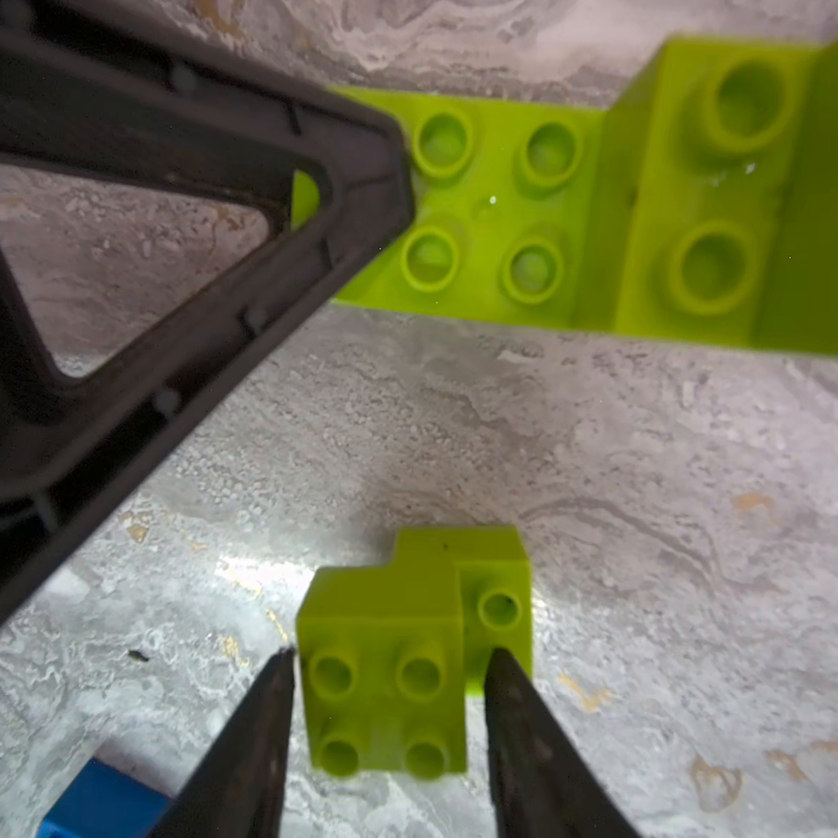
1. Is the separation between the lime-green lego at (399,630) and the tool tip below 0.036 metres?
Yes
